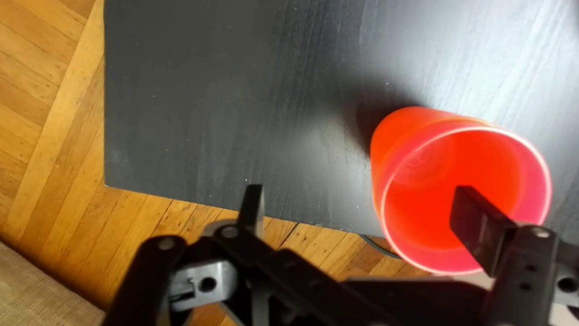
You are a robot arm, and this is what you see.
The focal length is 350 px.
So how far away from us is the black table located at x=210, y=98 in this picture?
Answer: 261 mm
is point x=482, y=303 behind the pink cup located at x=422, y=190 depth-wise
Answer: no
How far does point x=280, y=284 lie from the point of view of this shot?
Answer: 85 mm
